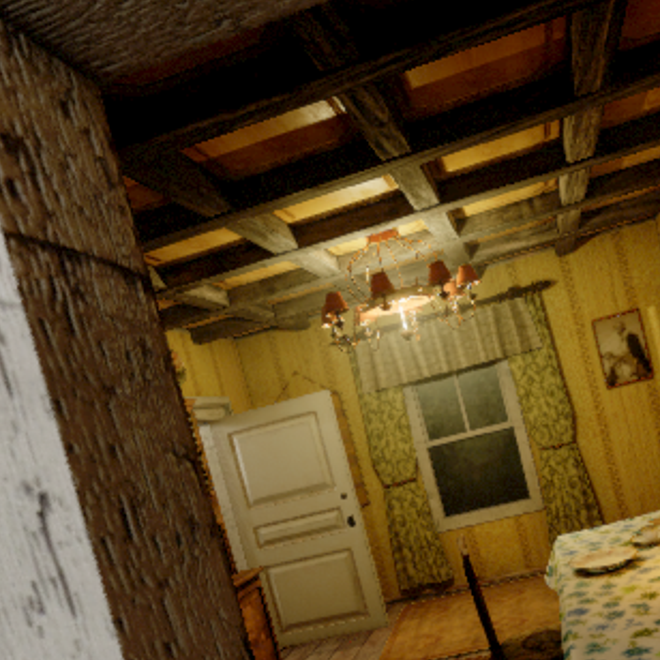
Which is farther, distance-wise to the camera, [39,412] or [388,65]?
[388,65]

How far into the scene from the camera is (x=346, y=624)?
18.4ft

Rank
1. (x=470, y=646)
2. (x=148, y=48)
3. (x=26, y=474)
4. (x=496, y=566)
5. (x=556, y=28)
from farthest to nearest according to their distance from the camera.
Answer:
(x=496, y=566) > (x=470, y=646) > (x=556, y=28) > (x=148, y=48) > (x=26, y=474)

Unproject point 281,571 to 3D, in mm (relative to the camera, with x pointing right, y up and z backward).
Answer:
(-417, -2124, -5840)

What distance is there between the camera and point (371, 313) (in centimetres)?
460

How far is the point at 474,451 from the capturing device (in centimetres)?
636

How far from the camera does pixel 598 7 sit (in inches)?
92.4

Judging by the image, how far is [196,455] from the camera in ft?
2.70

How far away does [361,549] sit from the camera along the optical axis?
5643mm

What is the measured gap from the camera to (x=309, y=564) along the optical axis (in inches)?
227

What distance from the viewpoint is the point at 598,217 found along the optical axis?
5302 mm

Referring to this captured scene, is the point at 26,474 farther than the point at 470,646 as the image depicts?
No

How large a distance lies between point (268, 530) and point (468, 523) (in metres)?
1.86

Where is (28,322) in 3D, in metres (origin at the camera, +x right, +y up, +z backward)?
(-0.25, 0.00, -0.64)

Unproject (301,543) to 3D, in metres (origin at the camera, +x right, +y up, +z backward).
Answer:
(-0.24, -1.86, -5.81)

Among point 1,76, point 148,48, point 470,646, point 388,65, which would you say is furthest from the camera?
point 470,646

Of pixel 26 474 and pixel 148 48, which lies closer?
pixel 26 474

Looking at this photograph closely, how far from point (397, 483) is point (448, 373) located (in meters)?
1.15

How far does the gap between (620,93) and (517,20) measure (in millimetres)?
941

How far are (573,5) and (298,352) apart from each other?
16.0 ft

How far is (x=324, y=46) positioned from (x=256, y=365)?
4.94m

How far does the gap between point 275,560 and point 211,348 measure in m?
2.01

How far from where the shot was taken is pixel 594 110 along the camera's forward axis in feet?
10.3
